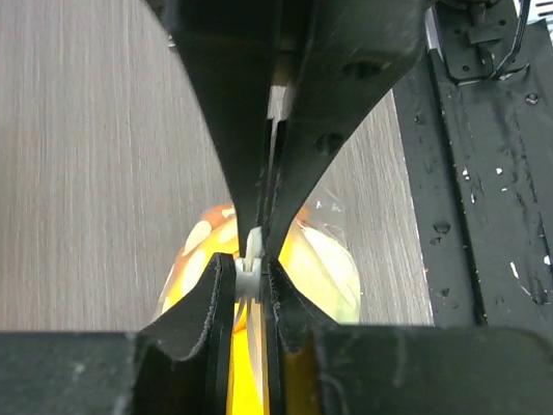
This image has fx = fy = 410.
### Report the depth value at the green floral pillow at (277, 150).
I can't spot any green floral pillow.

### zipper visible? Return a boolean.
True

